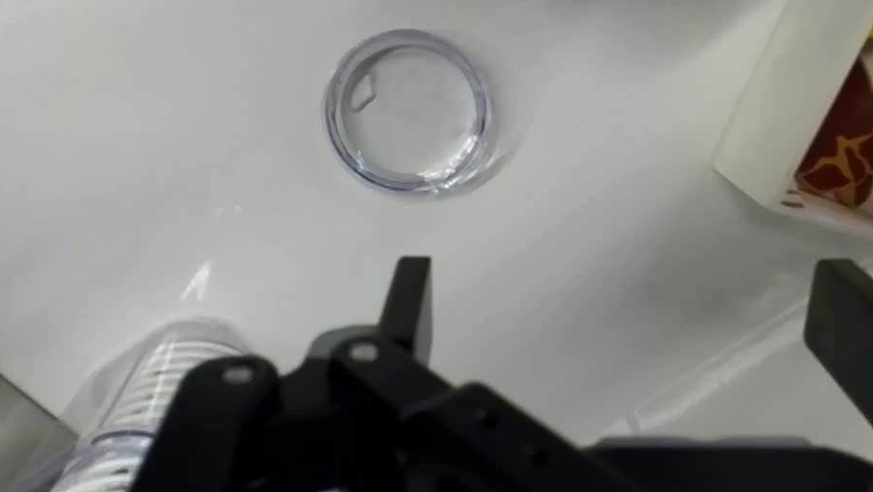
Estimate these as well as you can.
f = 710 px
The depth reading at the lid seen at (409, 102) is 33.3 centimeters.
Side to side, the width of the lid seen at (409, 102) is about 7.8 centimeters.
